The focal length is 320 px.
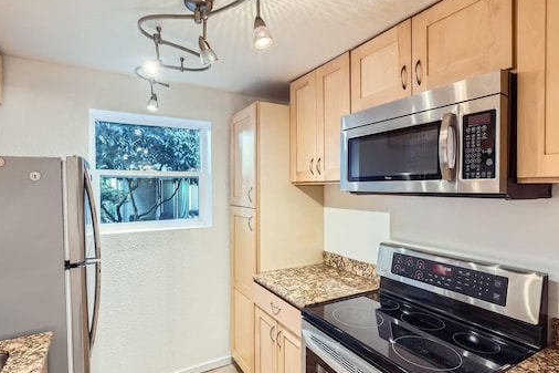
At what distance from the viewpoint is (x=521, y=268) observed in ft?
4.53

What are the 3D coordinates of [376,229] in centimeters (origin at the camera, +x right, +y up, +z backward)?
(61, -27, -206)

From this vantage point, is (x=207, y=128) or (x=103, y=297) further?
(x=207, y=128)

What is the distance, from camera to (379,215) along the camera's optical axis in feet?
6.68

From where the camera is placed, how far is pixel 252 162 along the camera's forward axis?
2226 millimetres

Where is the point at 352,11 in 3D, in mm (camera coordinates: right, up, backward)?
(316, 760, -1407)

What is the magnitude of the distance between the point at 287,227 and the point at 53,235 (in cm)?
143

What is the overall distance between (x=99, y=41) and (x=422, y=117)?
1620 mm

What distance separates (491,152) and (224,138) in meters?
1.86

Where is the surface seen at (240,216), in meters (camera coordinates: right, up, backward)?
(-0.30, -0.23, -2.41)

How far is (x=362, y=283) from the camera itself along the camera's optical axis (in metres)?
2.02

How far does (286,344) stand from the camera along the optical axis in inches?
71.4

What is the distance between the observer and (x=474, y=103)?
1155 mm

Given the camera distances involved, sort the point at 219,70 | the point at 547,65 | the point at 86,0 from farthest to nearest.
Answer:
the point at 219,70 > the point at 86,0 > the point at 547,65

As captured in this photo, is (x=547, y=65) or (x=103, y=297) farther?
(x=103, y=297)

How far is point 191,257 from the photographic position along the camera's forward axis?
241 centimetres

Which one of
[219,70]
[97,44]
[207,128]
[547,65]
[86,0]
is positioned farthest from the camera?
[207,128]

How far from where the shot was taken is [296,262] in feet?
7.68

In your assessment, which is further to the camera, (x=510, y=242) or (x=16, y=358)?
(x=510, y=242)

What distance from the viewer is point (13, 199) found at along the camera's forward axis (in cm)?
124

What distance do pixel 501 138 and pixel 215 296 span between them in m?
2.15

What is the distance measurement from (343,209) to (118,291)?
5.44ft

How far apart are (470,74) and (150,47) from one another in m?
1.53
